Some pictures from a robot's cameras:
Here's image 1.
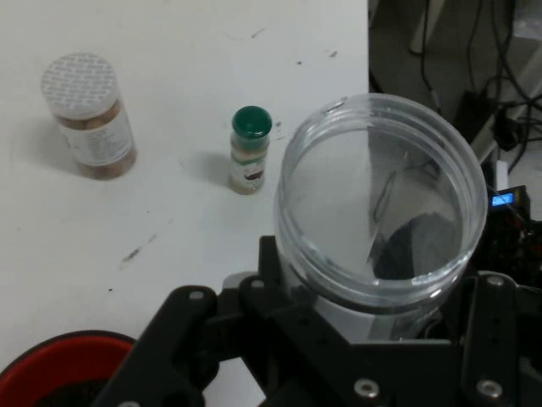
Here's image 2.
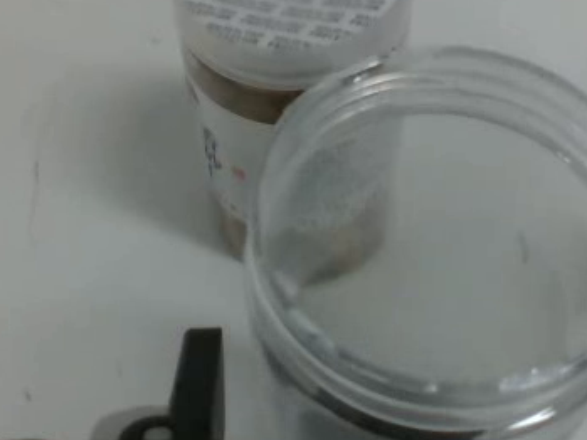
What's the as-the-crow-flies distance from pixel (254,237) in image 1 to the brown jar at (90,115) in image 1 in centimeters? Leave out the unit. 19.4
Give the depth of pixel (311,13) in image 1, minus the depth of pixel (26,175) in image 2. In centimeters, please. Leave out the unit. 30.5
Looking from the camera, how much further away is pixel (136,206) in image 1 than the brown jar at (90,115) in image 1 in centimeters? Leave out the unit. 8.0
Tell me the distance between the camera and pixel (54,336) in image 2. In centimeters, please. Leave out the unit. 33.7
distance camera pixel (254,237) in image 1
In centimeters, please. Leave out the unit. 52.3
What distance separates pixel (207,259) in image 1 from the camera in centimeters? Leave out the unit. 50.8
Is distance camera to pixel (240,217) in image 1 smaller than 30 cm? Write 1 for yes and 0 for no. 0
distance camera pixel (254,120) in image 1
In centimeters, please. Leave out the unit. 46.5
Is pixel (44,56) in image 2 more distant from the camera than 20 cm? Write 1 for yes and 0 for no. 1
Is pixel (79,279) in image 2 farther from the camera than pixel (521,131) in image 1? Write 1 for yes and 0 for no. 0
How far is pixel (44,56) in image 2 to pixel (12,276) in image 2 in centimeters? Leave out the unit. 9.6
